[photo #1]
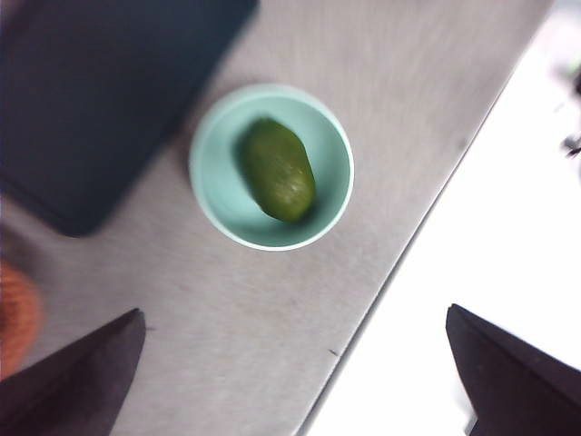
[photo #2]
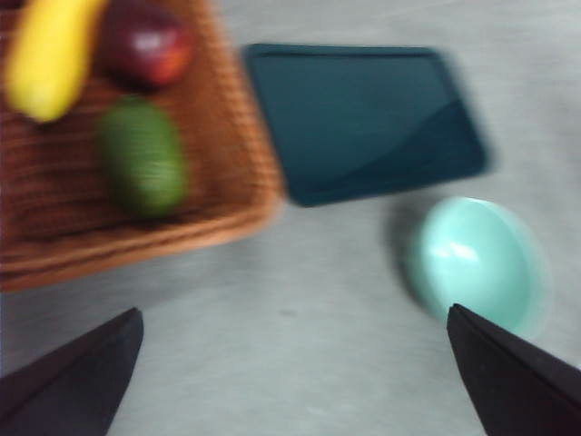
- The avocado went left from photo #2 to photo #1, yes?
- No.
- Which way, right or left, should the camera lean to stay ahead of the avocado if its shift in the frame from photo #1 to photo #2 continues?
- Left.
